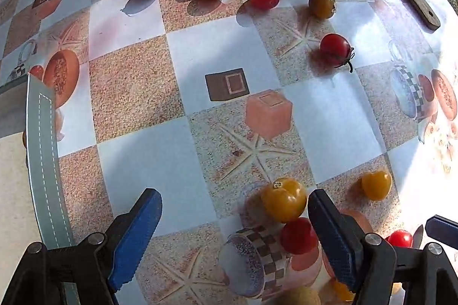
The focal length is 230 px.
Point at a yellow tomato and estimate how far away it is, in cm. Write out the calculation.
Position in the image: (284, 199)
Endpoints: (266, 211), (304, 188)
Apparent size = √((304 - 266)² + (211 - 188)²) = 44 px
Real size ≈ 2.3 cm
Distance from the camera = focal length · real size / apparent size = 230 · 2.3 / 44 = 12.0 cm
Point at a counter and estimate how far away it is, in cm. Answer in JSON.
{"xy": [194, 53], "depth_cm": 15.2}
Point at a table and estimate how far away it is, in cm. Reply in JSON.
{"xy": [171, 158], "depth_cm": 13.5}
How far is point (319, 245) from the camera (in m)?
0.127
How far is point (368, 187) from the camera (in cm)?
12.5
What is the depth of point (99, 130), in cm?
13.7
